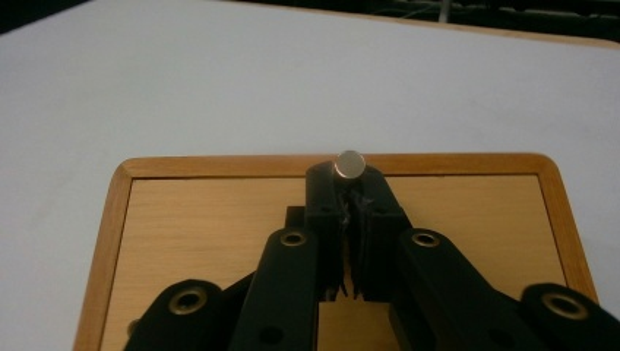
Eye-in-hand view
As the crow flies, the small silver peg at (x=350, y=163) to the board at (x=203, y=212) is 4.9 centimeters.
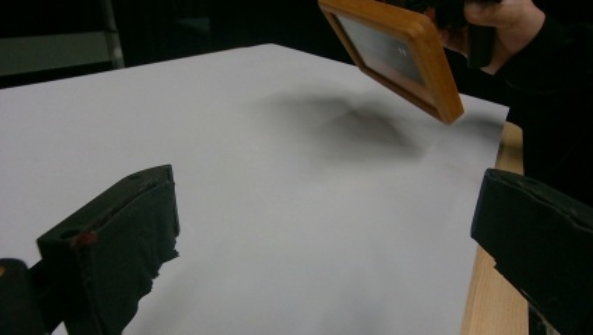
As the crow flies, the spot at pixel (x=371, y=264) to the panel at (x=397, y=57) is 18.9 centimeters.
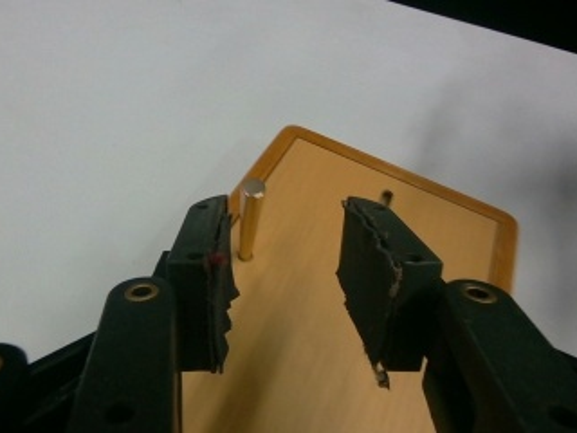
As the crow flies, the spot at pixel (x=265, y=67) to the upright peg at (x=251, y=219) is 15.9 centimeters.
